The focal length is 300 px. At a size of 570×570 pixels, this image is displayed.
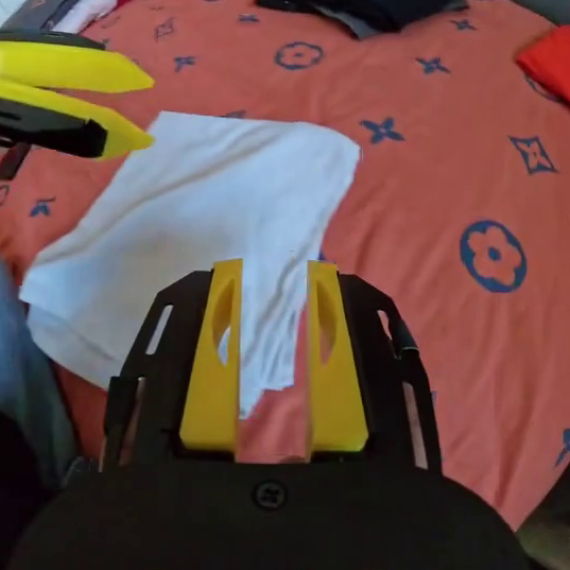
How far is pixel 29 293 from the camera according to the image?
25.7 centimetres

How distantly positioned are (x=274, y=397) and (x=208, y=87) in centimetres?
43.8

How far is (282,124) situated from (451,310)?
281 millimetres

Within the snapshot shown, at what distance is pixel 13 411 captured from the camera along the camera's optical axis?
22.0cm

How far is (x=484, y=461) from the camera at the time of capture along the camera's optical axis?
0.217 m

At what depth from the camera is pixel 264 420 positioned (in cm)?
25.7

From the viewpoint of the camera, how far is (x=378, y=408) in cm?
6.9

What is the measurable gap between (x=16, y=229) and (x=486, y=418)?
672mm

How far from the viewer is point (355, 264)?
0.934ft

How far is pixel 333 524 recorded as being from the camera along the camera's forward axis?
4.3 cm

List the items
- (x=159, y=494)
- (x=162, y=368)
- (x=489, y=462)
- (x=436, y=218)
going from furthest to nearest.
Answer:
(x=436, y=218)
(x=489, y=462)
(x=162, y=368)
(x=159, y=494)

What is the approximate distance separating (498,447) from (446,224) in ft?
0.740

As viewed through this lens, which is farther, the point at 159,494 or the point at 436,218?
the point at 436,218

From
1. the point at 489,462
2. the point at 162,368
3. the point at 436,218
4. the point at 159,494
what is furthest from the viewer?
the point at 436,218

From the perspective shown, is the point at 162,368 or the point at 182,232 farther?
the point at 182,232

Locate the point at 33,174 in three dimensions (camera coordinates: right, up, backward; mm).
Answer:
(-455, 193, -397)

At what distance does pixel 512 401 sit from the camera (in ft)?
0.743

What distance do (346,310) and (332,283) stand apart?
1.3cm

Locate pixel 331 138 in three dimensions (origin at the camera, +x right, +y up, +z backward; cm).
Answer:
(5.6, 16.7, -31.7)

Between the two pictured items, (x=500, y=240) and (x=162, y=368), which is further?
(x=500, y=240)

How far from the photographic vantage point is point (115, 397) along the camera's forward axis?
2.57 inches

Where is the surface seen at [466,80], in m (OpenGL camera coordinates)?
(0.282, 0.298, -0.338)

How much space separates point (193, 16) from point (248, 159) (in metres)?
0.513
